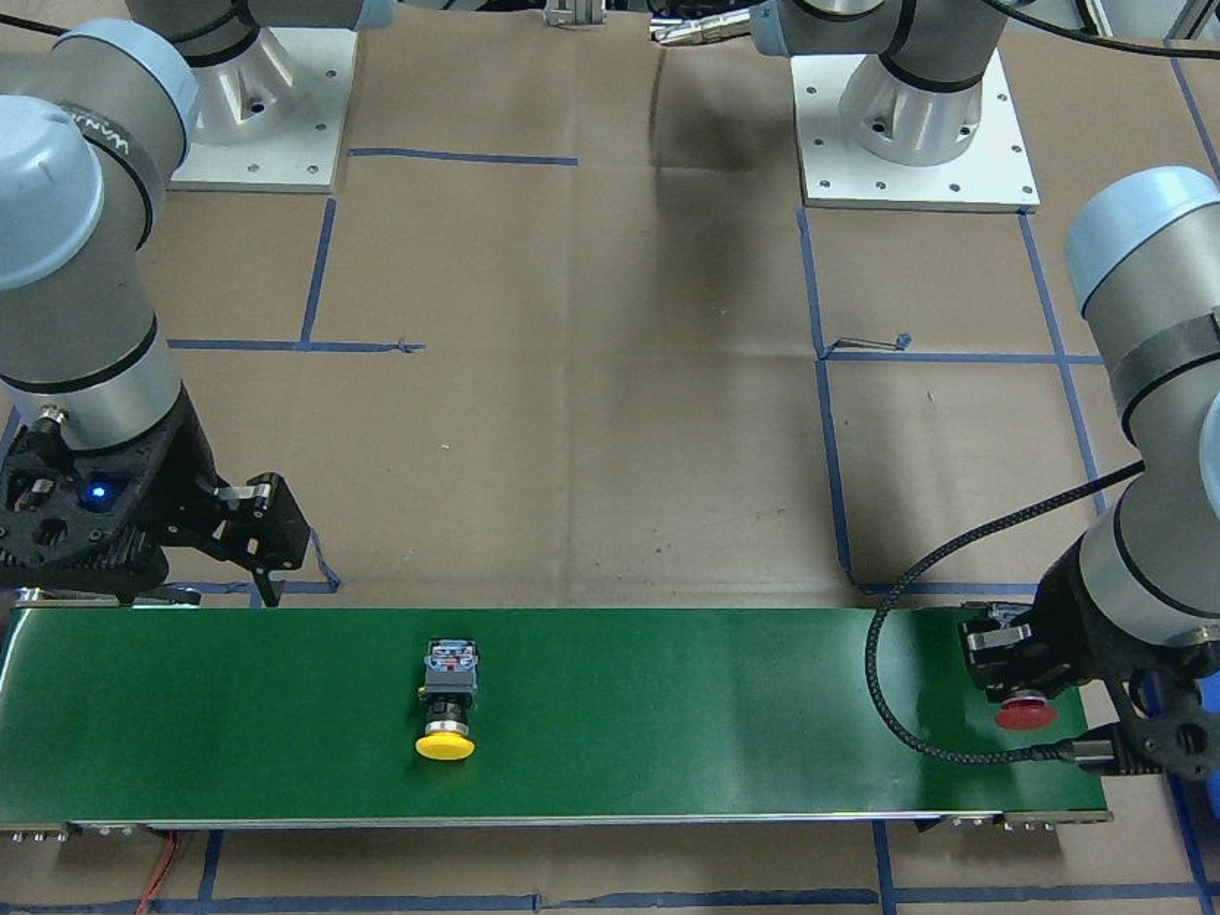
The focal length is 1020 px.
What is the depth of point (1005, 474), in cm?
93.3
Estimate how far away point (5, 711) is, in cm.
71.6
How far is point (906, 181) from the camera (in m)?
1.089
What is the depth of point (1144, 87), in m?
1.207
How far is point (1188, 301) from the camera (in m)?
0.442
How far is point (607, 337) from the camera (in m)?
0.985
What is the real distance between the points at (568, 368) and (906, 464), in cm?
32.5
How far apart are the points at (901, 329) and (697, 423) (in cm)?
23.2
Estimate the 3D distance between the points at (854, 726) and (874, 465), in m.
0.274
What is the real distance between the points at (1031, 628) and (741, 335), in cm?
48.8
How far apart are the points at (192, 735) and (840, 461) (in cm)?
57.3
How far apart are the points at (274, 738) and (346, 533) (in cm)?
20.2
